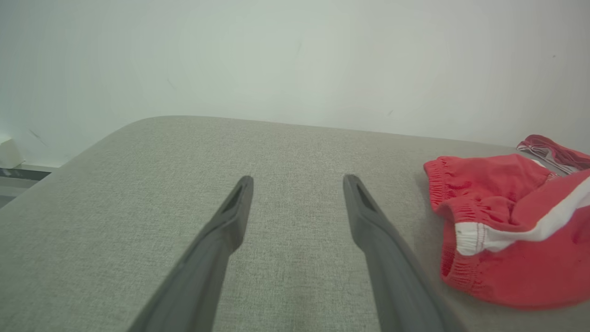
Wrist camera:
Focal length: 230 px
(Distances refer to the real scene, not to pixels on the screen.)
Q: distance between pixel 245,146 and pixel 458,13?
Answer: ~0.580 m.
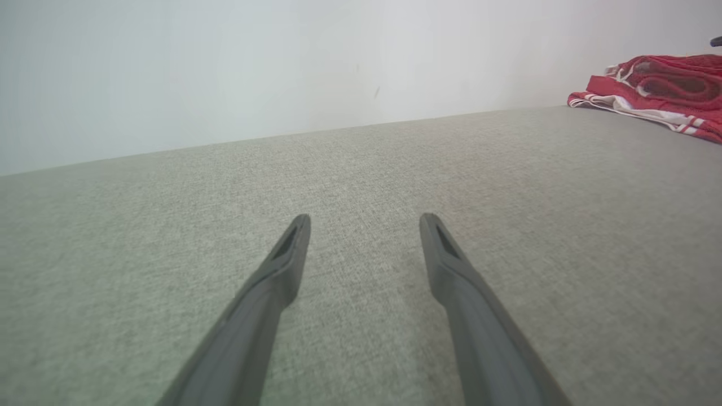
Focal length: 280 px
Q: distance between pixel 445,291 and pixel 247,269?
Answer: ~0.079 m.
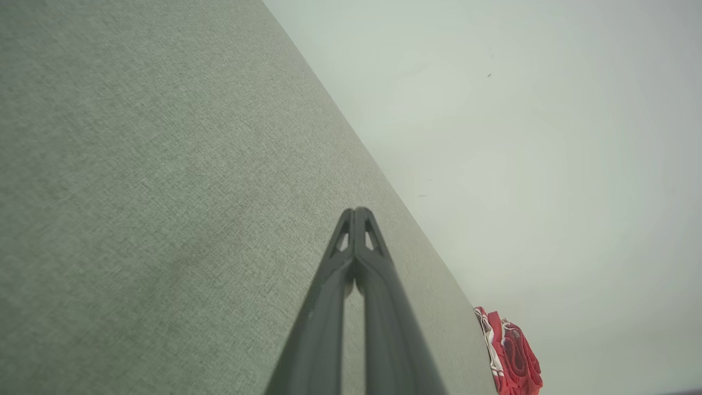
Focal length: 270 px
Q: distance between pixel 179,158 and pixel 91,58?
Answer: ~0.072 m.
